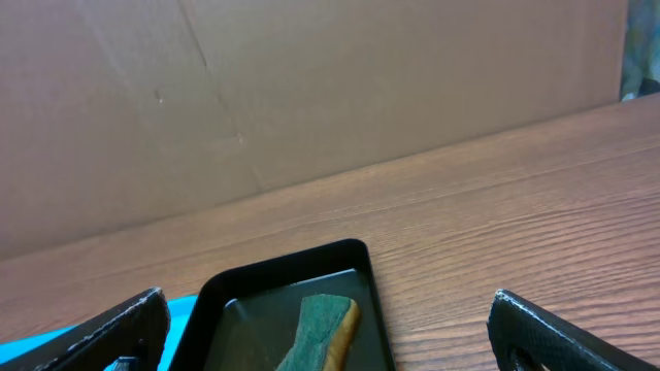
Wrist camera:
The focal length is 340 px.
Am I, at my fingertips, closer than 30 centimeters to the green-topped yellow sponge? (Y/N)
Y
